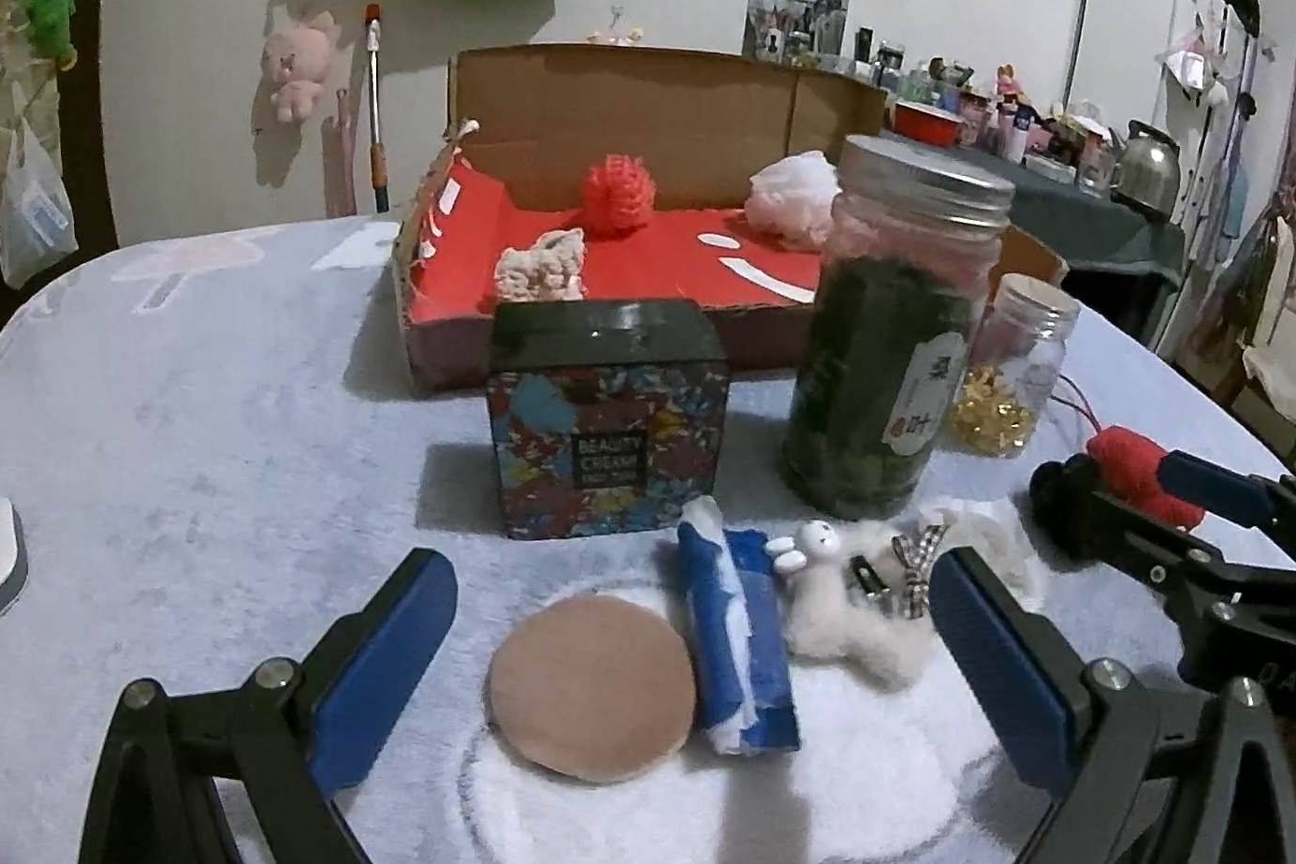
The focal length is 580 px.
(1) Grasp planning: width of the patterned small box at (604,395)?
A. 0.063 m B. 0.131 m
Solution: A. 0.063 m
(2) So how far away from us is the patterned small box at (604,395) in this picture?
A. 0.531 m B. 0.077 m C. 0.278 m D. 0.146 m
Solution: D. 0.146 m
